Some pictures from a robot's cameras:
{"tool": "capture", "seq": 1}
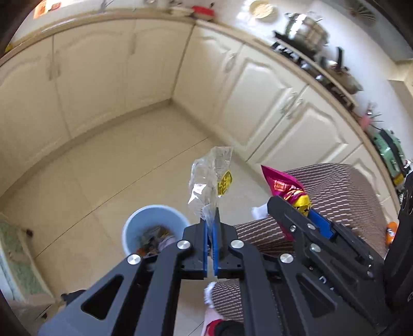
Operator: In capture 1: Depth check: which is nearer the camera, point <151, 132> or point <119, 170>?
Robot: point <119, 170>
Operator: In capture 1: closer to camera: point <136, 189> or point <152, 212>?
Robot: point <152, 212>
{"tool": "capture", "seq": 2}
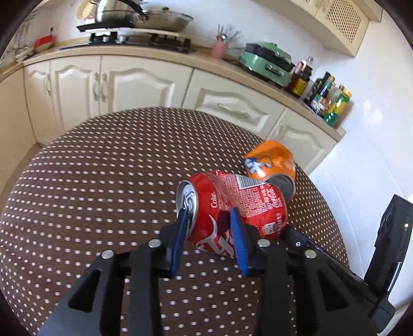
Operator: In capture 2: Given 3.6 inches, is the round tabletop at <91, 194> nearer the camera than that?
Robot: no
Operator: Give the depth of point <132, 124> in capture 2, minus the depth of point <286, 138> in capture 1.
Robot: -22.2 inches
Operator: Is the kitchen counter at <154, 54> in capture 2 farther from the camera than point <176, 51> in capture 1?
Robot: no
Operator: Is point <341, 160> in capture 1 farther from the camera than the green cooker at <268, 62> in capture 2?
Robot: yes
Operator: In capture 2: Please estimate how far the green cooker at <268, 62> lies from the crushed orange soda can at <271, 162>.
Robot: 23.4 inches
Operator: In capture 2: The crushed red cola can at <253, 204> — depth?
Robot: 5.3 inches
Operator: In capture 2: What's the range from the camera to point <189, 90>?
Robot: 21.5 inches
